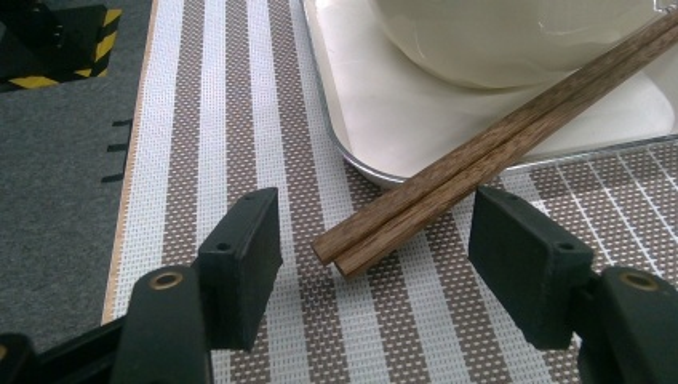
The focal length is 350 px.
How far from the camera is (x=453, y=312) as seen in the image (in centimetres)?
10.8

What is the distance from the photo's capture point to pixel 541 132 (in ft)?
0.384

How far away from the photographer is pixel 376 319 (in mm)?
108

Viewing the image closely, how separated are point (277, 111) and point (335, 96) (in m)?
0.026

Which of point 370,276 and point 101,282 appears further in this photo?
point 101,282

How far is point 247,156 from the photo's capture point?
0.138 meters

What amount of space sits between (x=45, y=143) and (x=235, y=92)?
106.2cm

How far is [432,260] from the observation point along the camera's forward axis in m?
0.116

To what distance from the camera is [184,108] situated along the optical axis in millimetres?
152

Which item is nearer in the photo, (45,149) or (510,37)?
(510,37)

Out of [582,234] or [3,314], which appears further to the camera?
[3,314]

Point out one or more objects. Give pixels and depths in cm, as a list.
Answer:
- white tray (384, 103): 14.7 cm
- cream bowl (512, 40): 10.3 cm
- striped placemat (240, 120): 14.7 cm

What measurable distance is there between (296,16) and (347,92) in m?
0.062

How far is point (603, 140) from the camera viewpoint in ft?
0.445

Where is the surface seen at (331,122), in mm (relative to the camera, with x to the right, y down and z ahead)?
(-3, -24, 120)

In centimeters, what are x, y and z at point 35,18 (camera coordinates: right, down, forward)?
(-89.3, -51.0, 101.5)

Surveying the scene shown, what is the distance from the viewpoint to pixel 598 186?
12.8 centimetres

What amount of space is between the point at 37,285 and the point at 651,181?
3.273 ft
